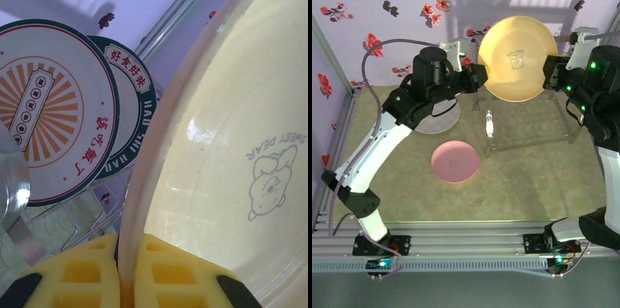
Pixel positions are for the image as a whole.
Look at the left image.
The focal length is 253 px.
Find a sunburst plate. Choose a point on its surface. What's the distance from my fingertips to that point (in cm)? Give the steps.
Where the fingertips would meet: pixel (128, 232), depth ≈ 9.5 cm
Sunburst plate: pixel (39, 109), depth ≈ 25.3 cm
Forward = object depth − fingertip depth = 25.3 − 9.5 = 15.8 cm
Right of the fingertips ≈ -8.8 cm
Down from the fingertips ≈ -7.4 cm
Distance = √(forward² + right² + down²) = √(15.8² + (-8.8)² + (-7.4)²) = 19.5 cm
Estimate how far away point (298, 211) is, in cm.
15.9
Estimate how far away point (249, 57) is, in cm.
9.3
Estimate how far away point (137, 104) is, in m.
0.30
